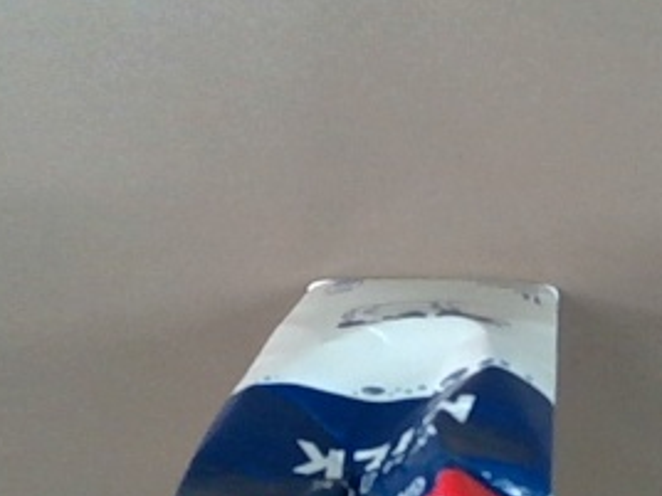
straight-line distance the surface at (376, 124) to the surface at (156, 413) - 11.7 cm
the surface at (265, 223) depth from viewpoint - 29.2 cm
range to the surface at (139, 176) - 29.7 cm
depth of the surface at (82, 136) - 29.8 cm
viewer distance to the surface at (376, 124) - 28.0 cm
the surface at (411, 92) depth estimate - 27.7 cm
